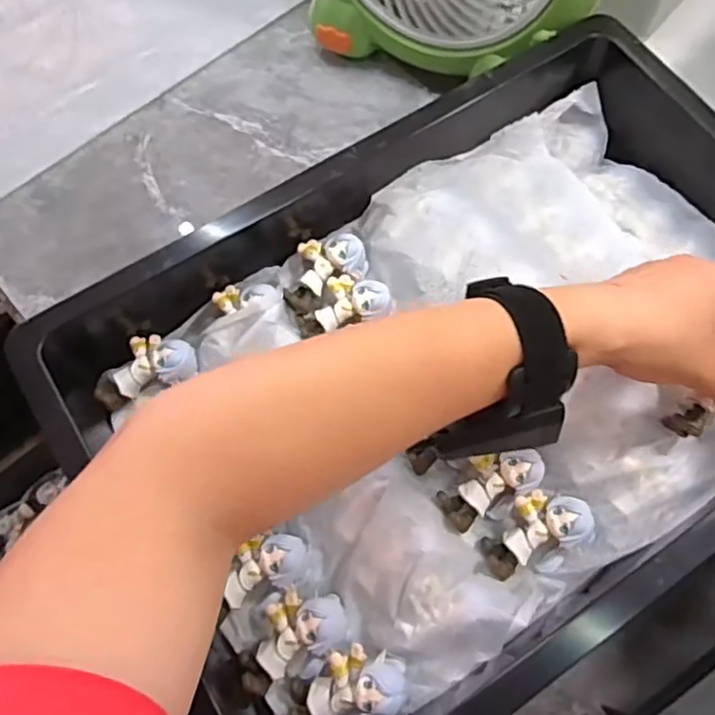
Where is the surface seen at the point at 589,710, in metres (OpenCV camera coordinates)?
(0.135, 0.206, 0.354)

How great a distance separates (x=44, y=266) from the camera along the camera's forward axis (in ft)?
1.62

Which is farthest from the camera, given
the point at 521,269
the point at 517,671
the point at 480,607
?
the point at 521,269

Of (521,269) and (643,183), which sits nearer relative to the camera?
(521,269)

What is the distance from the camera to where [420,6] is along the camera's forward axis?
18.36 inches

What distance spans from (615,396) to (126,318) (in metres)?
0.31

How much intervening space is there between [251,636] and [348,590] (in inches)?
2.46

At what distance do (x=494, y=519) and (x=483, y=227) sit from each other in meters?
0.19

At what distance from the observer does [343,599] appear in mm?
347

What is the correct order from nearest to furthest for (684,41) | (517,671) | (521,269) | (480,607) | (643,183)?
(517,671)
(480,607)
(521,269)
(643,183)
(684,41)

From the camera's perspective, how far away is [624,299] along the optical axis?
0.28 m

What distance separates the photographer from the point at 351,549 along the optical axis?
13.93 inches

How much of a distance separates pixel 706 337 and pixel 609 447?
0.09 meters

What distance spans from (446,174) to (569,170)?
9.5 centimetres

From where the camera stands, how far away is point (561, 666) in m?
0.29

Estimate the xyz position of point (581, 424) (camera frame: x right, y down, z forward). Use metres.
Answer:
(0.133, 0.040, 0.365)

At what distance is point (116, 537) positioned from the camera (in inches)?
8.30

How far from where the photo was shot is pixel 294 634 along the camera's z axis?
335 millimetres

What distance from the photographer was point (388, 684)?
31.5 centimetres

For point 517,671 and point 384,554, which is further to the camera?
point 384,554

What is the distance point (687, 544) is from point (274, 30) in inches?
20.29

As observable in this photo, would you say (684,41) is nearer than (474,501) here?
No

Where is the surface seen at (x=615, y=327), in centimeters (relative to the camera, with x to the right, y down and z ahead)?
(11.3, -1.3, 27.0)
